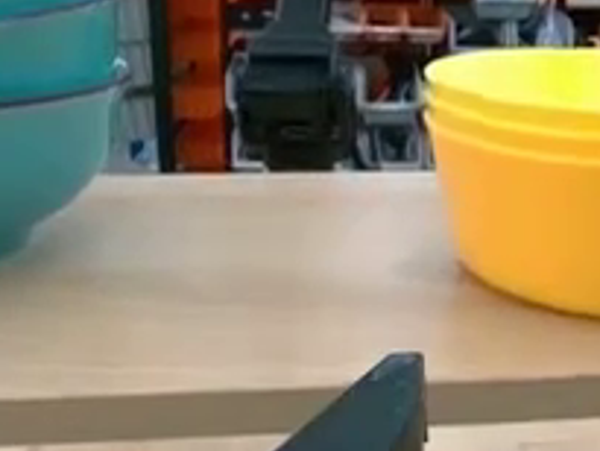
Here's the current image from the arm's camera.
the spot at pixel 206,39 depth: 2.629m.
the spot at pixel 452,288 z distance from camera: 0.276m.
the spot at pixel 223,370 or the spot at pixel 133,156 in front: The spot at pixel 223,370.
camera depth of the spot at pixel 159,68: 2.726m.
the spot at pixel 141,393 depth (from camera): 0.224m.
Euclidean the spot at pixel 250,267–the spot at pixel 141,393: 0.080m.
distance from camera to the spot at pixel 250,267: 0.298m.
